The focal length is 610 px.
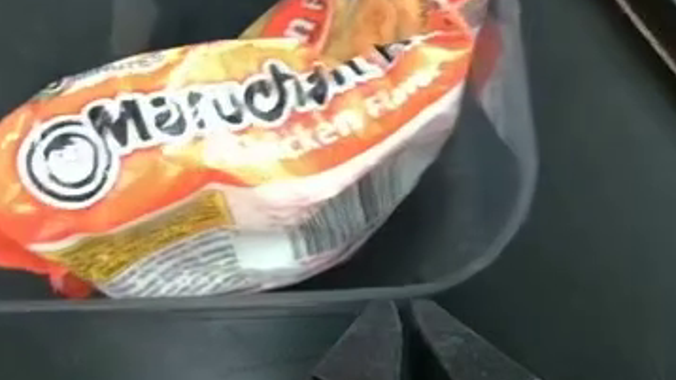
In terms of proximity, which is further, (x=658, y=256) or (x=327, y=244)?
(x=658, y=256)

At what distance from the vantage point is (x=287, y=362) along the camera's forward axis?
7.30 inches

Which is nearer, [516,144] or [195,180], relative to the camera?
[195,180]

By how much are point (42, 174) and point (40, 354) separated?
114 millimetres

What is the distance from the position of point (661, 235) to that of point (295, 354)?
0.114 metres

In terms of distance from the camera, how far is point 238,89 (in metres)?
0.115

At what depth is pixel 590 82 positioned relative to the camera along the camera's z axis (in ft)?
0.644

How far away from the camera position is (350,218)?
124mm

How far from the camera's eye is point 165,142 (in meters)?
0.111

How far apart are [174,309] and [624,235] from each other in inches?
5.51

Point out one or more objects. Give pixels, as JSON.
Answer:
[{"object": "dark see-through bin", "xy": [501, 214]}]

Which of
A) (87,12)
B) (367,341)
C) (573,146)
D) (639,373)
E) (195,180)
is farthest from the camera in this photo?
(87,12)

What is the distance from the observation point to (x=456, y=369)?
0.077m

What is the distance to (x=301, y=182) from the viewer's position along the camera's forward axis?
4.42 inches

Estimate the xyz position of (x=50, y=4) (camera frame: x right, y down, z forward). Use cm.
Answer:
(-11.0, -7.1, 24.4)

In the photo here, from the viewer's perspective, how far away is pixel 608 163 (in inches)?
7.38

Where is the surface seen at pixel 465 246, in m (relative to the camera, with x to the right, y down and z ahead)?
(0.039, 0.017, 0.187)

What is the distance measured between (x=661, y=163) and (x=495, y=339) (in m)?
0.074
